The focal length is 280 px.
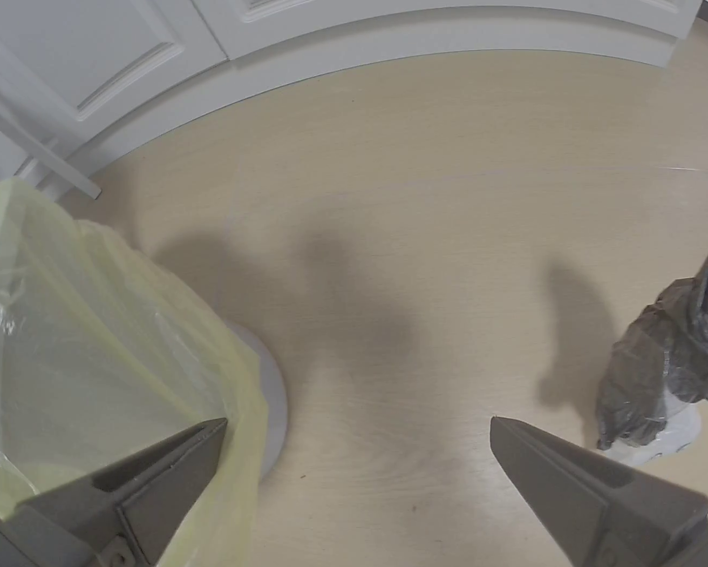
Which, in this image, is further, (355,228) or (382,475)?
(355,228)

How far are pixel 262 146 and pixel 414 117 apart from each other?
21.8 cm

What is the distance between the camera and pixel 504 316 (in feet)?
0.771

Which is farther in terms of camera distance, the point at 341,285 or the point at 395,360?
the point at 341,285

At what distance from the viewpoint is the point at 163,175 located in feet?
1.386

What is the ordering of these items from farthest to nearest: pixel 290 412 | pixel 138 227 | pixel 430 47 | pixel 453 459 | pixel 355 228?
pixel 138 227
pixel 430 47
pixel 355 228
pixel 290 412
pixel 453 459

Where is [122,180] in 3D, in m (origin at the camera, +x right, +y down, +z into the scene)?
(-0.486, -0.216, 0.463)

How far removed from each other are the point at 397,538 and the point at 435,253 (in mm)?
268

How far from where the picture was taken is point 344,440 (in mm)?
236

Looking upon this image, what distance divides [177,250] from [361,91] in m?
0.352

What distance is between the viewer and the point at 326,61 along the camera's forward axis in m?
0.375

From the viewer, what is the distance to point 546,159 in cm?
26.9

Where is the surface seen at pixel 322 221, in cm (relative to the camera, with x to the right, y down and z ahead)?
(-3.5, -6.9, 31.0)

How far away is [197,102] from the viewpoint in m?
0.417

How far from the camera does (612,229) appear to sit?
8.97 inches

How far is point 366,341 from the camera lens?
260 mm

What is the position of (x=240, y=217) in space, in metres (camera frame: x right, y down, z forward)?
(-0.147, -0.085, 0.343)

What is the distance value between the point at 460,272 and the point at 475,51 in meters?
0.386

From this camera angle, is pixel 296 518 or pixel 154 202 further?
pixel 154 202

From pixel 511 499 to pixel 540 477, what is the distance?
0.196 m

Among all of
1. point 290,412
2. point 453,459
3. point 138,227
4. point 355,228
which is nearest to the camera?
point 453,459

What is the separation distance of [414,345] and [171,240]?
36.2cm

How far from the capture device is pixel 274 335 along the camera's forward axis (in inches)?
11.17
